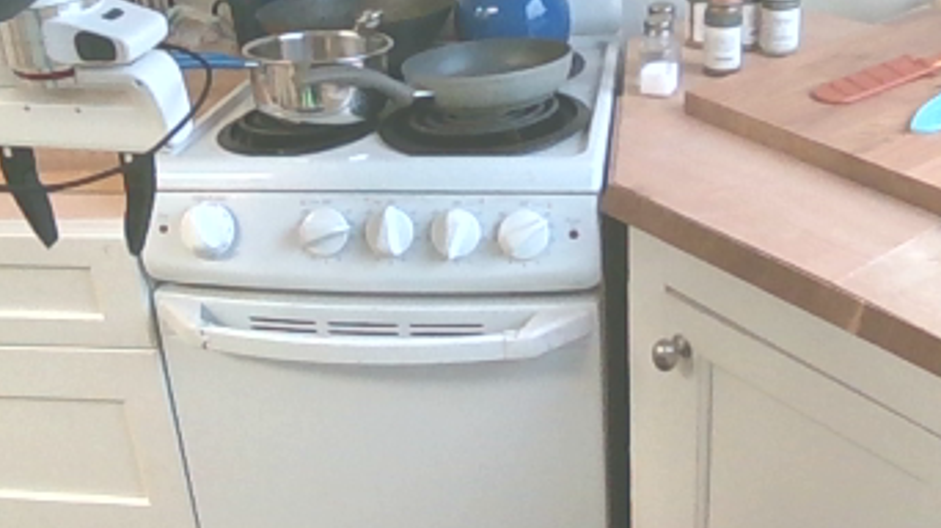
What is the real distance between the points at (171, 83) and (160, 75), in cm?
1.3
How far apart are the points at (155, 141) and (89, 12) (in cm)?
10.8
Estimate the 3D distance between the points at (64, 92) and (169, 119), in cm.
8.8
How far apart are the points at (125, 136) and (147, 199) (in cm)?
7.1
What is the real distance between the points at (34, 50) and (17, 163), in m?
0.133
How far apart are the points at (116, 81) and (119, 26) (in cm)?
4.2
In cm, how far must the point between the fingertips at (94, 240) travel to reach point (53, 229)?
4.0
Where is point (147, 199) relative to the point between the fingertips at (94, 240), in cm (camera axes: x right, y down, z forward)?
5.2, -3.6, -2.9
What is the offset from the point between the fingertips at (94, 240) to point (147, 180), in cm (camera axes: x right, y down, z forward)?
5.5, -5.2, -3.7
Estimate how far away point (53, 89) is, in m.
0.842
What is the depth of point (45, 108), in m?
0.848
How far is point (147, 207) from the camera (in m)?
0.892
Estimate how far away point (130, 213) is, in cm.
88.1
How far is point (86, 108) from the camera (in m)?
0.838
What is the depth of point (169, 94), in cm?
82.8
